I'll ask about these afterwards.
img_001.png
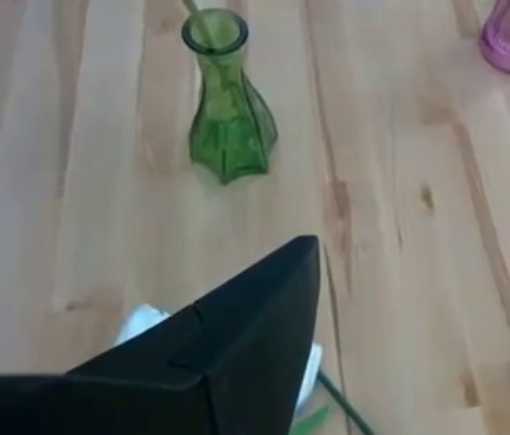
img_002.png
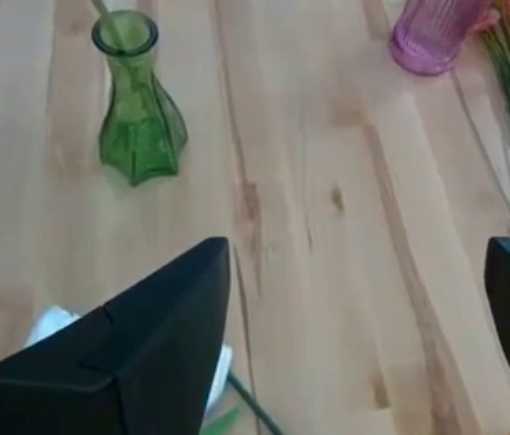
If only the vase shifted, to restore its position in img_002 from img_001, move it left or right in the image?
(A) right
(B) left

(B) left

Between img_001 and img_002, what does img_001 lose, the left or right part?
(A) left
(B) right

(B) right

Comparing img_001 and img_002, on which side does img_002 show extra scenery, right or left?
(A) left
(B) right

(B) right

